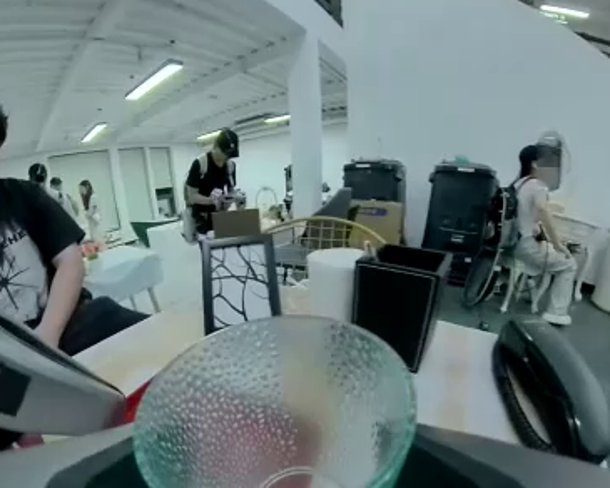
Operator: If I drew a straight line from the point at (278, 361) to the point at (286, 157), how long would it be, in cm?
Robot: 485.7 cm
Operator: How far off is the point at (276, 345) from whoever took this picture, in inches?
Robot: The depth is 3.5 in.
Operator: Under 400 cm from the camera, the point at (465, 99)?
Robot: yep
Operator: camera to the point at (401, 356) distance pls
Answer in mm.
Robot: Looks like 246 mm.
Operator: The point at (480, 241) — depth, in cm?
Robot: It's about 195.5 cm away.
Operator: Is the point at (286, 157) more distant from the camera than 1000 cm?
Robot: nope
